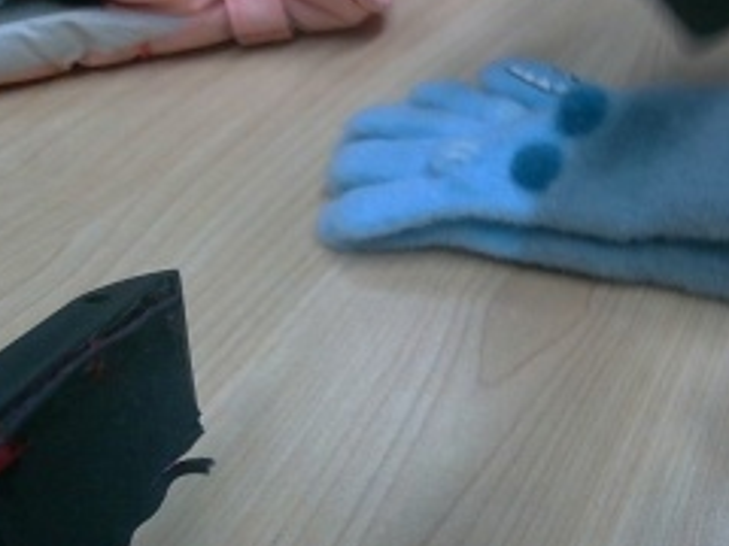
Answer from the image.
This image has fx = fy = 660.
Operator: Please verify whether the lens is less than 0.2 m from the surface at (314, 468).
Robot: yes
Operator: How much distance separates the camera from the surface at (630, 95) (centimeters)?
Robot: 16.8 cm
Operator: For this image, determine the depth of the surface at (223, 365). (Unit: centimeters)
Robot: 16.2 cm
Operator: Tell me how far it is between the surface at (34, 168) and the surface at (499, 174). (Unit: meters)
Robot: 0.159 m
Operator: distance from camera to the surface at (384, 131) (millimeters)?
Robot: 198 mm
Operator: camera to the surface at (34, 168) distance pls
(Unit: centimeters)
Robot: 23.6 cm
